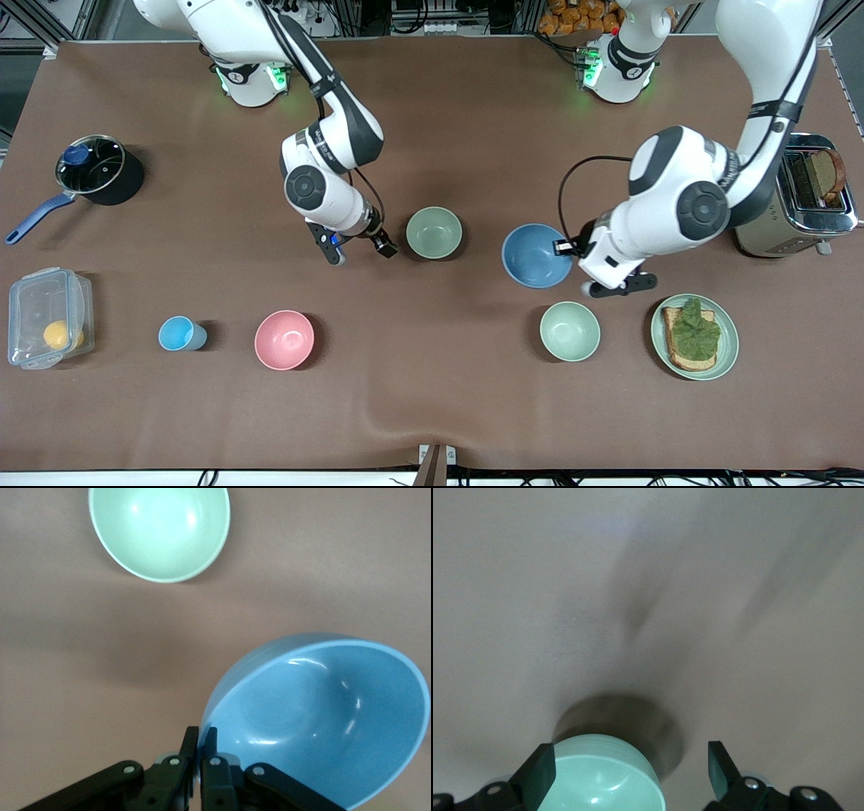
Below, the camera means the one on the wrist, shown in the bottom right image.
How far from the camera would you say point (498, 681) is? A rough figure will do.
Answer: About 24 cm.
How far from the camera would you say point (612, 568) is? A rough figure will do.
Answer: About 20 cm.
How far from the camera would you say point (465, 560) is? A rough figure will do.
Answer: About 20 cm.
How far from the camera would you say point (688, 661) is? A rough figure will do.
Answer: About 23 cm.
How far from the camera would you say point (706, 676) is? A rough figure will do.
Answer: About 24 cm.
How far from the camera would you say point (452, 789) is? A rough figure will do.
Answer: About 29 cm.
